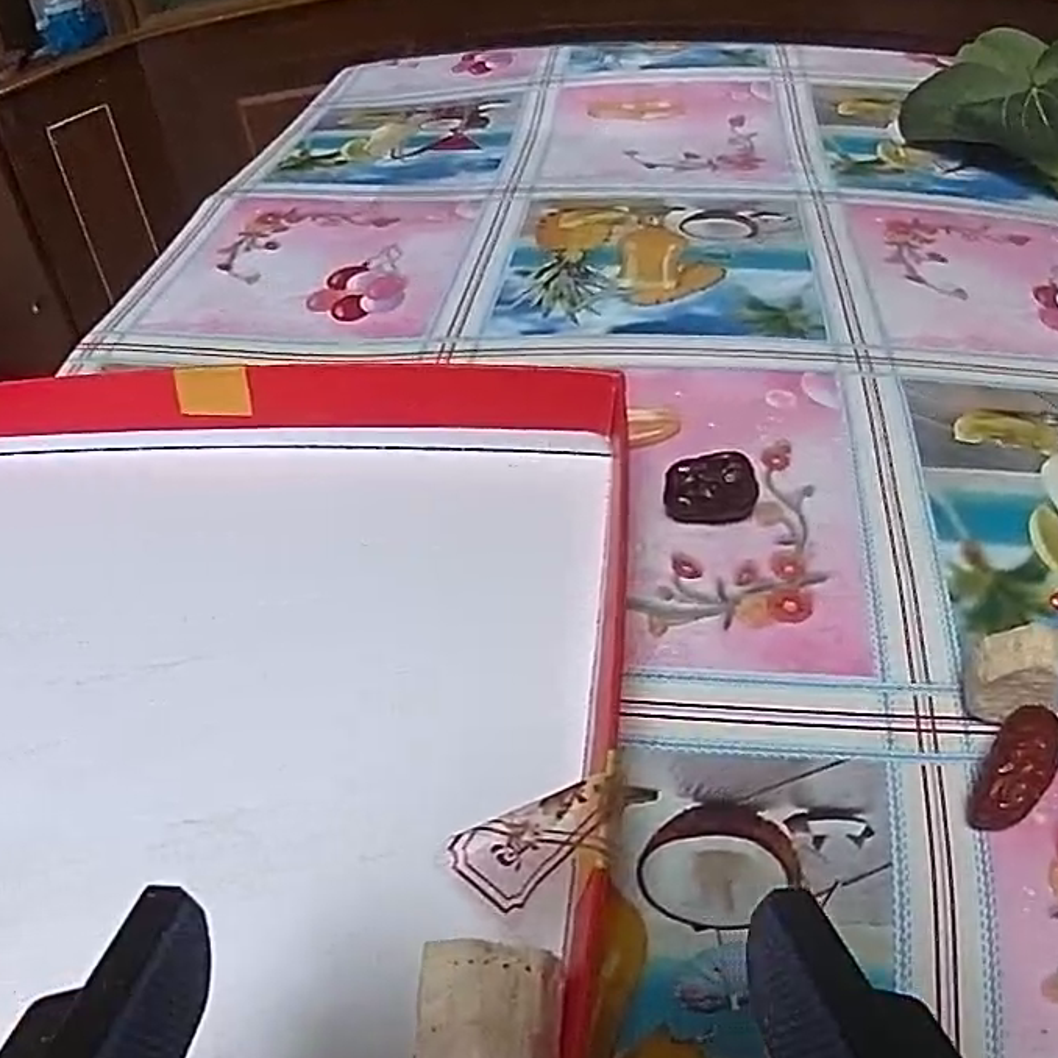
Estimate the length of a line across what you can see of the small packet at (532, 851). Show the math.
Actual size ≈ 2.8 cm
Edges: (465, 881), (606, 820)
Apparent size = √((606 - 465)² + (881 - 820)²) = 154 px
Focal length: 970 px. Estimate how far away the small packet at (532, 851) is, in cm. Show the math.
Depth = focal length × actual size / apparent size = 970 × 2.8 / 154 = 17.6 cm
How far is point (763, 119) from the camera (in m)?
0.451
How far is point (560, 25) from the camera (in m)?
1.073
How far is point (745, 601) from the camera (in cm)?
23.7
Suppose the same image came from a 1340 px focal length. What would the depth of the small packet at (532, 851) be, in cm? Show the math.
Depth = focal length × actual size / apparent size = 1340 × 2.8 / 154 = 24.4 cm
